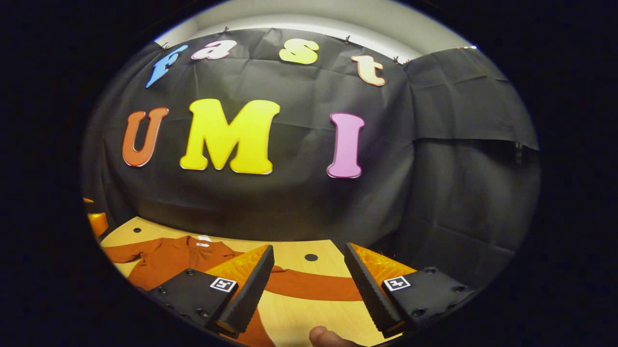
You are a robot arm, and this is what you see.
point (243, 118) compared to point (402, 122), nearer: point (243, 118)
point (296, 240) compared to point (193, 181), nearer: point (193, 181)
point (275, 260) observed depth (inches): 20
